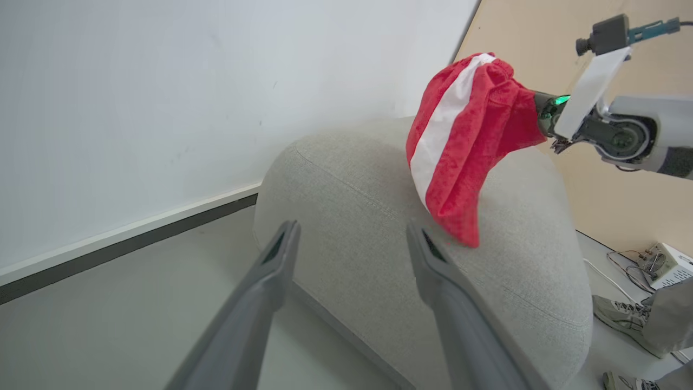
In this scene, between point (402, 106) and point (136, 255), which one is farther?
point (402, 106)

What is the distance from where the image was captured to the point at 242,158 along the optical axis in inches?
26.21

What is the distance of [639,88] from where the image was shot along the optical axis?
43.31 inches

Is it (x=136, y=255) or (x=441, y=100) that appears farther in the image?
(x=136, y=255)

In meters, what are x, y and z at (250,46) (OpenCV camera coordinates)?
(-0.198, -0.325, 0.523)

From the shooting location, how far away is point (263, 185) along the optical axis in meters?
0.488

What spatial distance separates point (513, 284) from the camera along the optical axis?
32.6cm

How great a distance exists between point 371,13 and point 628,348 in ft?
4.323

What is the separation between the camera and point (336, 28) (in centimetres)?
68.1

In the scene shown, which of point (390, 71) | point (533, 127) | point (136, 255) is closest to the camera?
point (533, 127)

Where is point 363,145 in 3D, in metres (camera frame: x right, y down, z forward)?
(0.027, -0.113, 0.480)

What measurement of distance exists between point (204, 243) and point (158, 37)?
431mm

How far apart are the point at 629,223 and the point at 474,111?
65.50 inches

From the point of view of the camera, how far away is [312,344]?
51.5cm

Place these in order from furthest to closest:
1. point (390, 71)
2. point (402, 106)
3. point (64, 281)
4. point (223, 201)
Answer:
1. point (402, 106)
2. point (390, 71)
3. point (223, 201)
4. point (64, 281)

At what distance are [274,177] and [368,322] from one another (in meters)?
0.287

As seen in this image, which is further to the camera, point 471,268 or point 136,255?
point 136,255

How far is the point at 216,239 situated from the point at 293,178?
35.0 centimetres

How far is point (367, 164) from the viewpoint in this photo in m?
0.433

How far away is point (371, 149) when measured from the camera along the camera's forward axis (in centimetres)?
47.4

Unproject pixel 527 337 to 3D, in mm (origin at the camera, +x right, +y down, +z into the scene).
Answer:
(217, 158, 311)

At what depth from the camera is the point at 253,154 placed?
0.688m

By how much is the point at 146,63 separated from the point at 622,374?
134.0 cm
